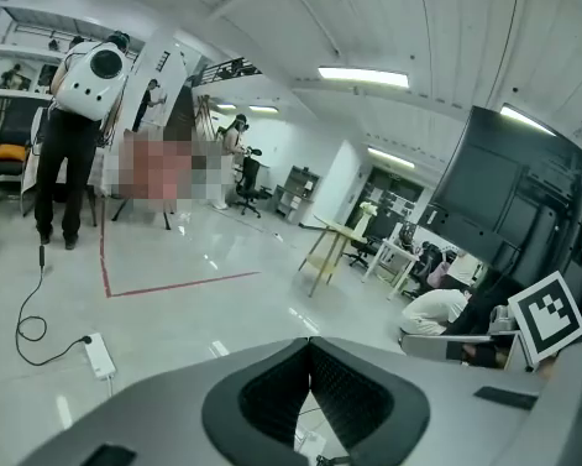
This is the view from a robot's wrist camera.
### Point (447,360) is how far from the camera?
0.11 meters

### From point (146,161), how far is point (269,254)?
1.61 meters

### Let me know the depth of point (423,350).
0.14 meters

### Is the distance from the camera to point (297,260) smaller than the distance from the camera to point (145,152)?
No

### Is point (146,161) at less than 3 meters from the camera?
Yes

### Is it the case that point (269,254) is closer to the camera than point (304,324)?
No

